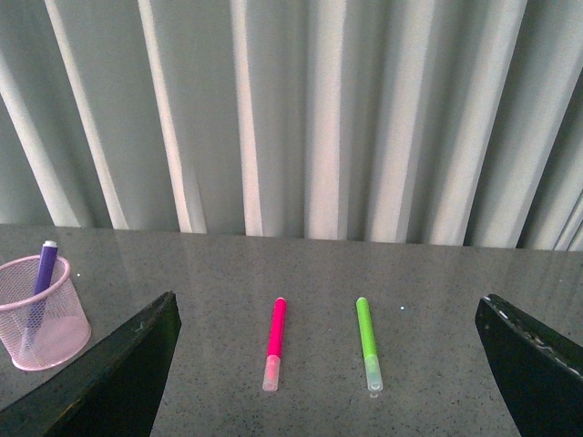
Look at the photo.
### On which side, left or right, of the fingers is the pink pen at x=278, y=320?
Left

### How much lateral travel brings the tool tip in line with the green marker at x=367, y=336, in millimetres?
81 mm right

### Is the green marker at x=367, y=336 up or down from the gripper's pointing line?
Down

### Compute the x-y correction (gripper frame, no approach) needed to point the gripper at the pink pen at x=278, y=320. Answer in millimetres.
26 mm left / 263 mm down

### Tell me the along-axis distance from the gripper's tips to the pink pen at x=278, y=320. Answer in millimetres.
Approx. 255 mm

